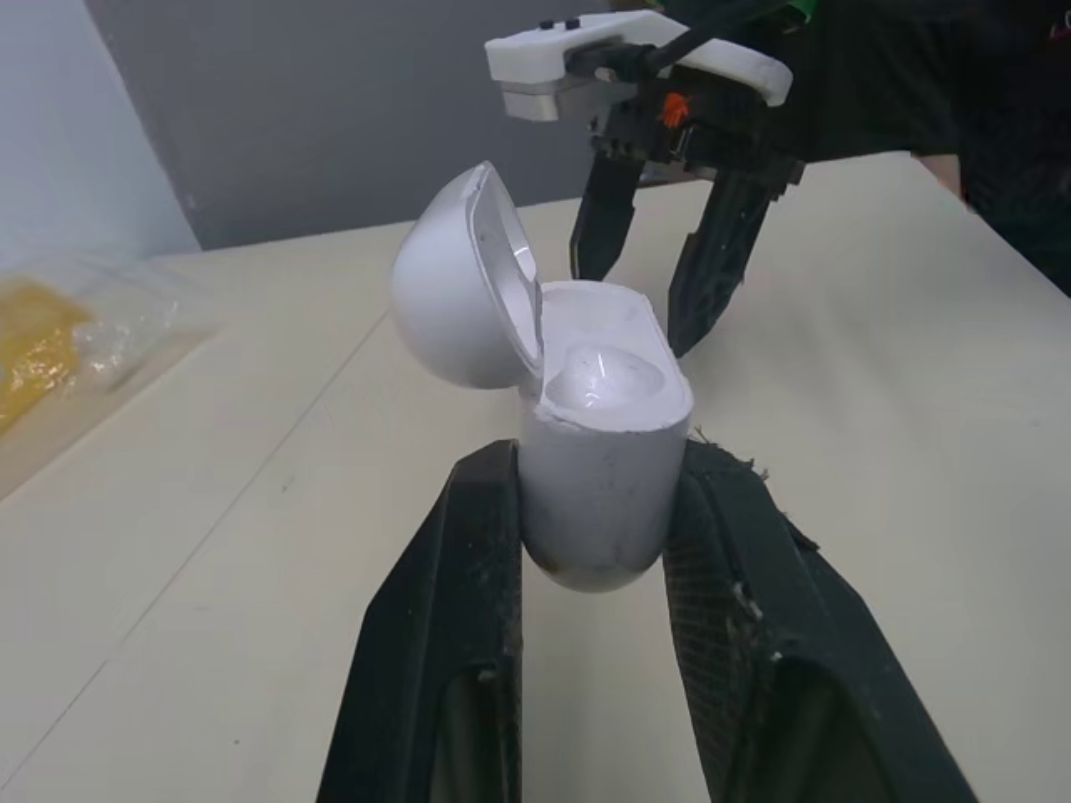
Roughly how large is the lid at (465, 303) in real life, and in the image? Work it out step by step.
Physical size ≈ 2.8 cm
Opposite edges: (462, 175), (468, 386)
Apparent size = √((468 - 462)² + (386 - 175)²) = 211 px
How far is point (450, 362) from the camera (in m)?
0.08
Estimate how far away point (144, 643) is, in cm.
24.7
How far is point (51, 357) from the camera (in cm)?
43.6
